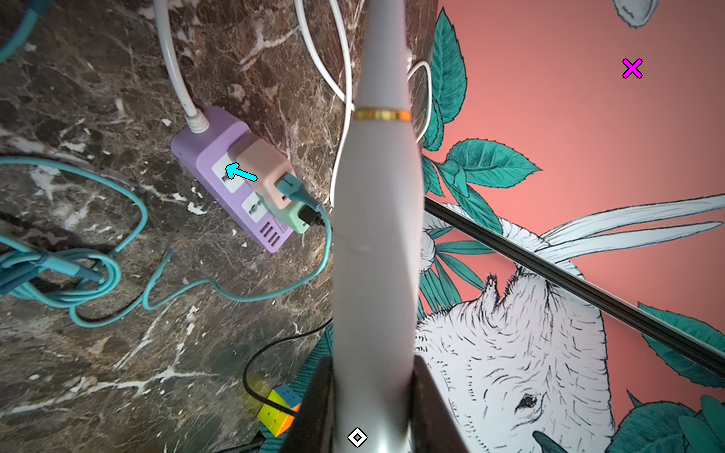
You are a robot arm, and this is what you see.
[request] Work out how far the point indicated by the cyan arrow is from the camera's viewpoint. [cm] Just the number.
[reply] 23.3
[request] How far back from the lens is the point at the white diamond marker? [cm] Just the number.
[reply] 8.5
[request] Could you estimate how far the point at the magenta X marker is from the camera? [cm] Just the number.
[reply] 40.0
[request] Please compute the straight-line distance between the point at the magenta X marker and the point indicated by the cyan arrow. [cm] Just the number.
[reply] 55.3
